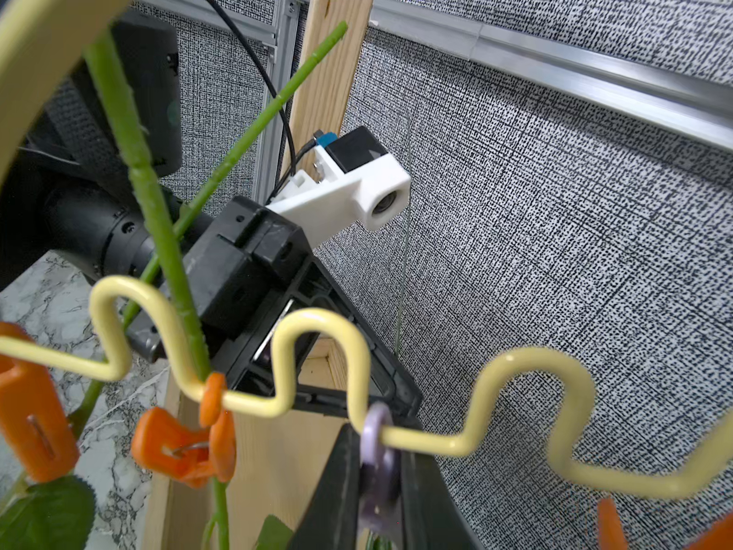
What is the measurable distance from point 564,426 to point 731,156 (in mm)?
265

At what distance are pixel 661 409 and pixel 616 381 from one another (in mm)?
32

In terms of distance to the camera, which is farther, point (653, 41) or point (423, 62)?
point (423, 62)

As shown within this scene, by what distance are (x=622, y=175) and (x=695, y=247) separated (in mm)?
72

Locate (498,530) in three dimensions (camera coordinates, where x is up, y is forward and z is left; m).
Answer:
(-0.289, 0.371, -0.161)

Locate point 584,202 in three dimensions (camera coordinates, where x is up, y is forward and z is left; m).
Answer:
(0.062, 0.271, -0.200)

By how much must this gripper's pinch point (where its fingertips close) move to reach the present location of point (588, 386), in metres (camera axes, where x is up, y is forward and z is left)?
(0.027, -0.032, -0.043)

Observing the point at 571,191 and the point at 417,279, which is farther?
the point at 417,279

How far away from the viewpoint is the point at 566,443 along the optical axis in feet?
0.230

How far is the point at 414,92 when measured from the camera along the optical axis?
42.1 cm

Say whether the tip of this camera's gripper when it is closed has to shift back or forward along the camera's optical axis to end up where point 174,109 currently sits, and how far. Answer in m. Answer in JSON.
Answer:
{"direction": "forward", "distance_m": 0.039}

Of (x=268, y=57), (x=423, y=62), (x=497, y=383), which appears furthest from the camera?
(x=268, y=57)

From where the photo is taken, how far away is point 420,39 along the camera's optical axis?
0.357 metres

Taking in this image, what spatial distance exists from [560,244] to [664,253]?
0.249 feet

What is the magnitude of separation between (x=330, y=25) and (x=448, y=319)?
1.073 ft

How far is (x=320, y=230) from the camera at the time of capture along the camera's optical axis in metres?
0.158

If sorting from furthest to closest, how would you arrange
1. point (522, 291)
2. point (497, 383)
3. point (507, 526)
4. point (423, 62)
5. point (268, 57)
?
point (268, 57) → point (423, 62) → point (507, 526) → point (522, 291) → point (497, 383)

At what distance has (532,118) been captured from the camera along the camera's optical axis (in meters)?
0.301

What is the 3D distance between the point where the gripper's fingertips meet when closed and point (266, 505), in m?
0.353

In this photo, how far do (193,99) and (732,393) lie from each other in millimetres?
859

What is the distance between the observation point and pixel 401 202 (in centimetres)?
15.8

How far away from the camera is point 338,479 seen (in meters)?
0.073

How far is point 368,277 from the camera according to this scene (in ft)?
1.814

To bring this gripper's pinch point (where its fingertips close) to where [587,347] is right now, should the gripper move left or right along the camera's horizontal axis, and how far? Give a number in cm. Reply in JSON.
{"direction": "right", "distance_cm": 20.2}

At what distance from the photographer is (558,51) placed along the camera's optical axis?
10.21 inches

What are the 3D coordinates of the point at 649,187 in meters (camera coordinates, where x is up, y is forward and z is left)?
(0.065, 0.234, -0.226)

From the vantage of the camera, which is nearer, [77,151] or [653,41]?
[77,151]
